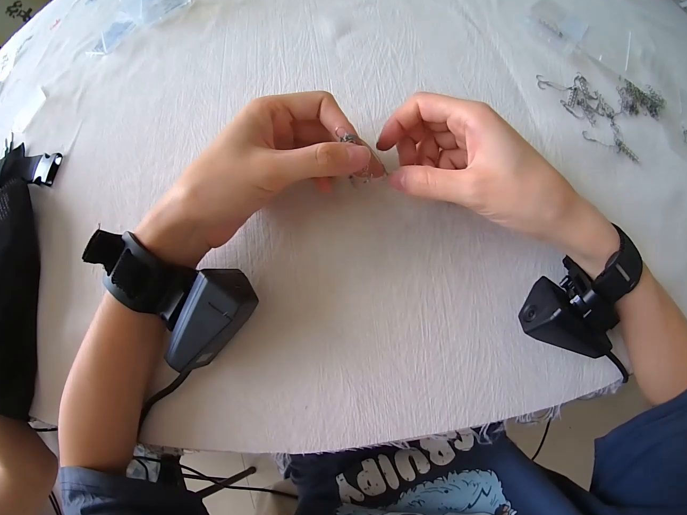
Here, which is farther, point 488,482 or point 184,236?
point 488,482

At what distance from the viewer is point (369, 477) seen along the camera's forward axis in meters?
0.311

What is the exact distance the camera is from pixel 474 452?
29.2 cm

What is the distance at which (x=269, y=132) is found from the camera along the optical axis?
0.555 feet

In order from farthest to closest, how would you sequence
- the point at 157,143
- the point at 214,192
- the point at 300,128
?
the point at 157,143 → the point at 300,128 → the point at 214,192

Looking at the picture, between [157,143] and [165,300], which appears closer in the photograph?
[165,300]

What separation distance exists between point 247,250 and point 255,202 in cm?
5.6

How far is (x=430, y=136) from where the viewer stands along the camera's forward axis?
20.0 centimetres

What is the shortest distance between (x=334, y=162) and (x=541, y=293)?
13.8 centimetres

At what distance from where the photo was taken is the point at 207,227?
0.551 ft

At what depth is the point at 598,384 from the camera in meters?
0.178

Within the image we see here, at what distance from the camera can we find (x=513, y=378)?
0.186 metres

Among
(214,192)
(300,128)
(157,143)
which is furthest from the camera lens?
(157,143)

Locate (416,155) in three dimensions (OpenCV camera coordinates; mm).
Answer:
(47, -66, 200)

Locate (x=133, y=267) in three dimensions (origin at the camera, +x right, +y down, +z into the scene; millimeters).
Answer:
(-114, 4, 151)

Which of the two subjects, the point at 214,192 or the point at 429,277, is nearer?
the point at 214,192

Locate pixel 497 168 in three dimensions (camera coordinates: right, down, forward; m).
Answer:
(0.077, -0.045, 0.148)

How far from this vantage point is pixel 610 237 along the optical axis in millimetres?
136

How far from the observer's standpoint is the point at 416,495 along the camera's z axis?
28.1cm

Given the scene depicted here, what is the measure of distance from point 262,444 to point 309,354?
0.073 m

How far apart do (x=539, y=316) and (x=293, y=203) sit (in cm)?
17.0

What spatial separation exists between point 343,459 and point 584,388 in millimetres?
285

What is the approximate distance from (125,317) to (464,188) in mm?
201
